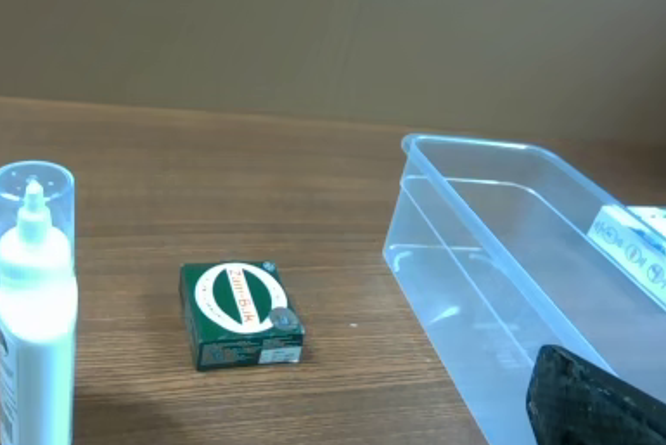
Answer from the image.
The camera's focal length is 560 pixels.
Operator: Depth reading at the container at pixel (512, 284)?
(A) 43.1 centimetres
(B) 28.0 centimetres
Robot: (B) 28.0 centimetres
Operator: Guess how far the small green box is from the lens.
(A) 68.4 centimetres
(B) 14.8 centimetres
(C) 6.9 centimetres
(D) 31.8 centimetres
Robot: (D) 31.8 centimetres
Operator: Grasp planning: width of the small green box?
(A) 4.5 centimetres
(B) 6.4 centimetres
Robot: (B) 6.4 centimetres
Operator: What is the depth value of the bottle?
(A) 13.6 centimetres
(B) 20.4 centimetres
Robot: (B) 20.4 centimetres
